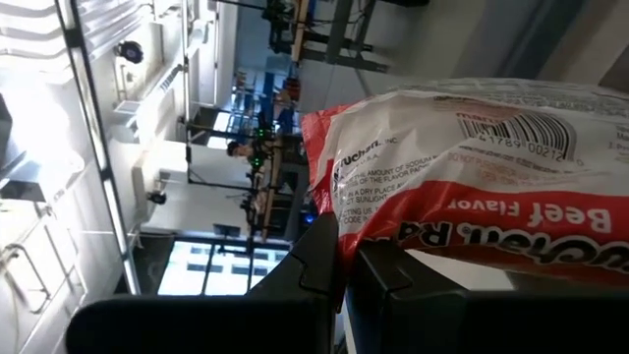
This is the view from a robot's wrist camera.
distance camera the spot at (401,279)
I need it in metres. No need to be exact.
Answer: Roughly 0.06 m.
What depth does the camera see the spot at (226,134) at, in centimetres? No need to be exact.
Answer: The camera is 435 cm from the spot at (226,134).
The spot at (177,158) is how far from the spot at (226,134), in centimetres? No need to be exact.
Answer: ~88 cm
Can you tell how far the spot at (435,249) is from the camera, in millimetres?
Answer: I'd say 86 mm.
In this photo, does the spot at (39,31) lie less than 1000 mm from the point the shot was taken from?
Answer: no
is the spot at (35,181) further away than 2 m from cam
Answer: yes
